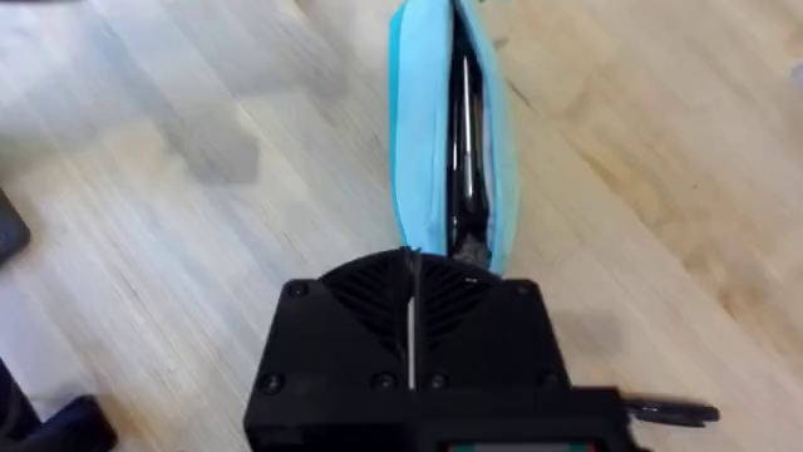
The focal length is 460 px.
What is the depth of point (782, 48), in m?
0.38
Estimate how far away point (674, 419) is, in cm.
32.3
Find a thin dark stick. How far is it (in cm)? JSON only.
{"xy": [664, 411], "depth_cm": 32.4}
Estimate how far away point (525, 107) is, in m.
0.37
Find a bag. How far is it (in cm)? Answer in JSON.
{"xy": [414, 113], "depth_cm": 31.5}
